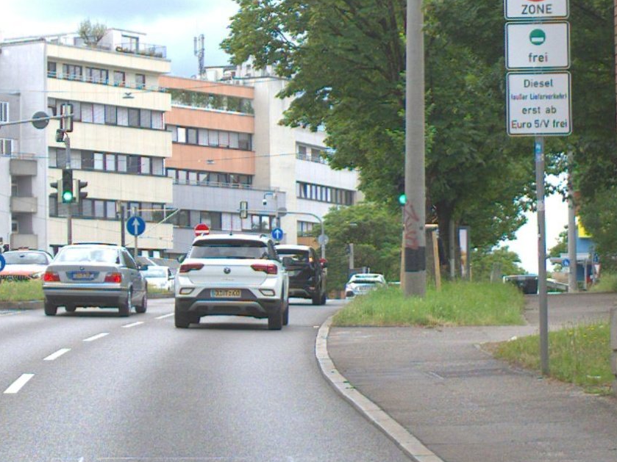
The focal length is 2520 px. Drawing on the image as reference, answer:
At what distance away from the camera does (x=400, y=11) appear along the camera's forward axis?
2174 inches

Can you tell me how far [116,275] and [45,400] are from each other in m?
24.9

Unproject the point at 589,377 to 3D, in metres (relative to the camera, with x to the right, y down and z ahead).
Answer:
(2.55, 1.33, 23.08)

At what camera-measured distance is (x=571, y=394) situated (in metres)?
21.7

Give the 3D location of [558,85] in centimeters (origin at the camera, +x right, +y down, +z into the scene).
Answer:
(233, -135, 2368)

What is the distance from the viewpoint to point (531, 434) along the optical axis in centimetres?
1800

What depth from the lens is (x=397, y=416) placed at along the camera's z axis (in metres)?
20.0

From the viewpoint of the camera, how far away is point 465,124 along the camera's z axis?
54629 millimetres

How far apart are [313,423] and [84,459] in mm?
3565

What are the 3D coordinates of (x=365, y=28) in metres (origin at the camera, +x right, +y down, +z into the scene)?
(1.28, -4.48, 56.06)

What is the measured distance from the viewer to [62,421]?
19771mm

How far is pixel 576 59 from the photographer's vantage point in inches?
932

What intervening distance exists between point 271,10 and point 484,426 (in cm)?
3547

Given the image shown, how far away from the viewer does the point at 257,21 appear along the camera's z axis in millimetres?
56195

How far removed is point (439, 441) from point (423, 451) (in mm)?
662

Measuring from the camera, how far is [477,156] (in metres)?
55.1
